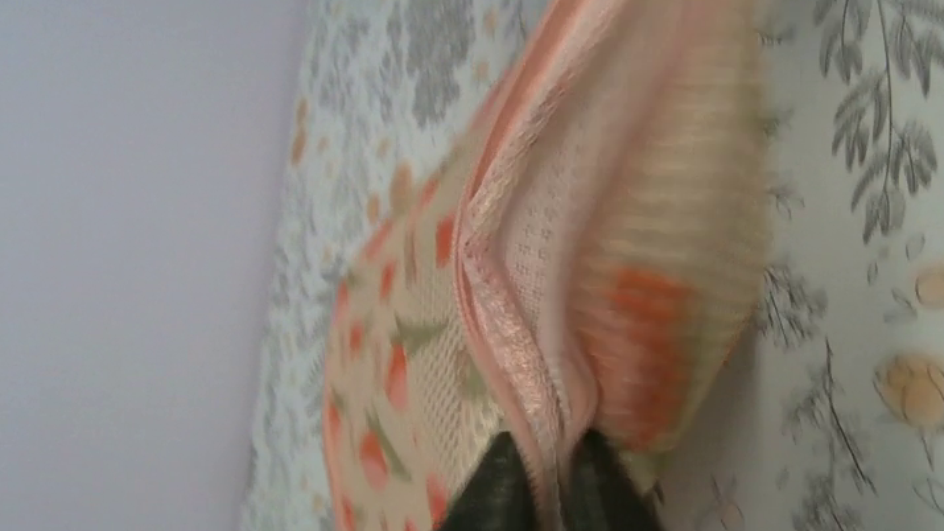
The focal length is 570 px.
[request] Which way and how far, on each of its three axes, should the hand travel to reach the bag located at [495, 455]?
[reply] Left: 0.008 meters, up: 0.012 meters, back: 0.010 meters
